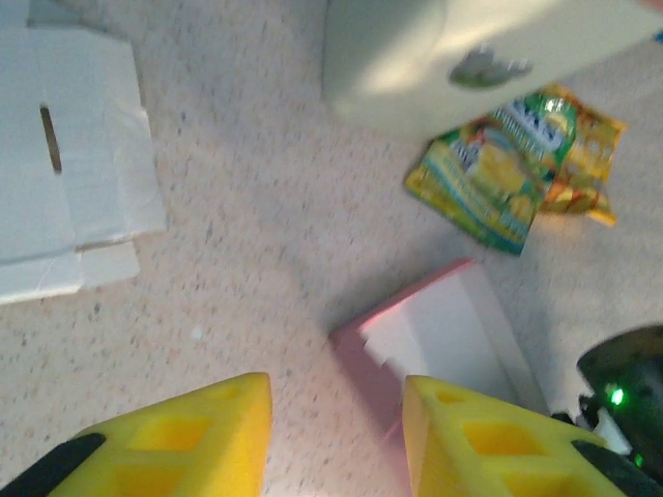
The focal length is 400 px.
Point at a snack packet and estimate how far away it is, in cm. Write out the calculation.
Location: (576, 192)
Edge pixels: (573, 212), (586, 105)
Size in the image = √((586 − 573)² + (212 − 105)²) = 108 px
Physical size ≈ 11.9 cm
Depth = focal length × physical size / size in the image = 400 × 11.9 / 108 = 44.1 cm
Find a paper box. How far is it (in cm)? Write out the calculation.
Location: (79, 191)
Edge pixels: (82, 28), (82, 288)
Size in the image = 288 − 28 = 260 px
Physical size ≈ 15.6 cm
Depth = focal length × physical size / size in the image = 400 × 15.6 / 260 = 24.0 cm
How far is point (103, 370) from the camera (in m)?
0.250
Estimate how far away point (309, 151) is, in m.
0.323
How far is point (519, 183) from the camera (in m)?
0.366
